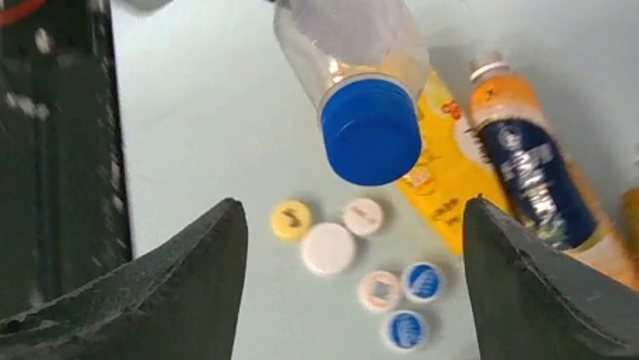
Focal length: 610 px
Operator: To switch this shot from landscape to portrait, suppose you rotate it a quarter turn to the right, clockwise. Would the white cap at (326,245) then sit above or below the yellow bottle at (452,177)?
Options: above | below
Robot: above
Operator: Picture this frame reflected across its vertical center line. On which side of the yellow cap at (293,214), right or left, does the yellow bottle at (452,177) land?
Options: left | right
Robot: left
